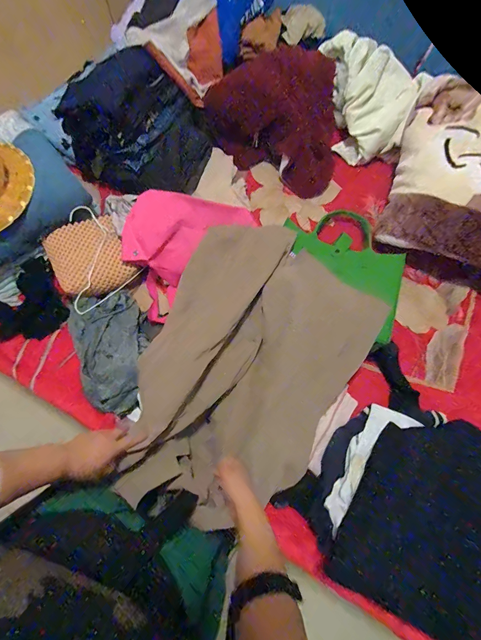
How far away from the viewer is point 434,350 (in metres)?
0.80

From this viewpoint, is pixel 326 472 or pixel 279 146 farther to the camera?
pixel 279 146

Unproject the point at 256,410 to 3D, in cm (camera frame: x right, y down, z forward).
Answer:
(3.6, 19.9, 67.7)

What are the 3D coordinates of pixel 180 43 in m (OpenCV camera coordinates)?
(-0.177, -0.811, 0.906)

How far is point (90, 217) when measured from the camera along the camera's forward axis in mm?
801

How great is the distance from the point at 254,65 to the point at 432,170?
63.0cm

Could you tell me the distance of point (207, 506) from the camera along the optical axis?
59.7 cm

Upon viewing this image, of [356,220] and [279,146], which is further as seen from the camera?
[279,146]

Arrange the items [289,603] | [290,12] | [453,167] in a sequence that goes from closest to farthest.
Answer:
[289,603], [453,167], [290,12]

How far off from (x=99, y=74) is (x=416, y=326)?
1053 mm

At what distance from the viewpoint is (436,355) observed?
794 mm

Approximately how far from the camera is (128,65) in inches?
31.22

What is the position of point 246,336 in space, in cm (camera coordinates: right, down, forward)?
(1.4, 3.7, 68.4)

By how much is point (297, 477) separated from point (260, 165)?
87.7cm

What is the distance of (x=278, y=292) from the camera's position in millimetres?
686

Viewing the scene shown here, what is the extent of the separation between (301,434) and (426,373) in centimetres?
38.0

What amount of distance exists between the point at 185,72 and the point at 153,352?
31.44 inches

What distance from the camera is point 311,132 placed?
0.99 meters

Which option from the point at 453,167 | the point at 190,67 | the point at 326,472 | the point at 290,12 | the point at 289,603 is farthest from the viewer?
the point at 290,12

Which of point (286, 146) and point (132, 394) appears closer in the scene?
point (132, 394)

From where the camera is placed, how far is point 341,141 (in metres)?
0.99

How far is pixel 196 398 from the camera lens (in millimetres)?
632
